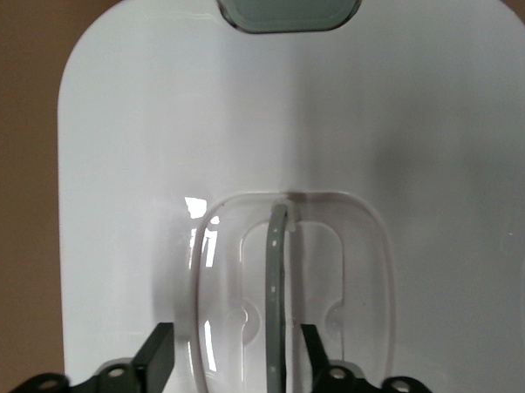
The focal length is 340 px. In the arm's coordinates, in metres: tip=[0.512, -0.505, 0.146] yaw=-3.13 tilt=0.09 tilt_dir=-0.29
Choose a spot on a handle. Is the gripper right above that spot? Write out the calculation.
Handle: at (276, 322)
Going straight down, the gripper lands at: (236, 339)
Gap right in the image ≈ 0.020 m
Gap up in the image ≈ 0.018 m
Image right, in the arm's axes = (cos(yaw), sin(yaw)) = (cos(-3.13), sin(-3.13)) = (-1.000, -0.012)
Image up, in the arm's axes = (-sin(yaw), cos(yaw)) = (0.012, -1.000)
Move = gap right × image right + gap up × image up = 0.020 × (-1.000, -0.012) + 0.018 × (0.012, -1.000) = (-0.020, -0.018) m
Goal = tip + move = (0.512, -0.505) + (-0.020, -0.018) = (0.492, -0.523) m
Distance to move = √((-0.020)² + (-0.018)²) = 0.027 m
Lined up (within 0.02 m)? 0.027 ≥ 0.02, so no
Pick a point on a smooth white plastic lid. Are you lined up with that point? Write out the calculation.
Smooth white plastic lid: at (151, 131)
Going straight down, the gripper lands at: (236, 339)
Gap right in the image ≈ -0.039 m
Gap up in the image ≈ 0.102 m
Image right, in the arm's axes = (cos(yaw), sin(yaw)) = (cos(-3.13), sin(-3.13)) = (-1.000, -0.012)
Image up, in the arm's axes = (-sin(yaw), cos(yaw)) = (0.012, -1.000)
Move = gap right × image right + gap up × image up = -0.039 × (-1.000, -0.012) + 0.102 × (0.012, -1.000) = (0.040, -0.102) m
Goal = tip + move = (0.512, -0.505) + (0.040, -0.102) = (0.552, -0.607) m
Distance to move = √(0.040² + (-0.102)²) = 0.110 m
Lined up (within 0.02 m)? 0.110 ≥ 0.02, so no
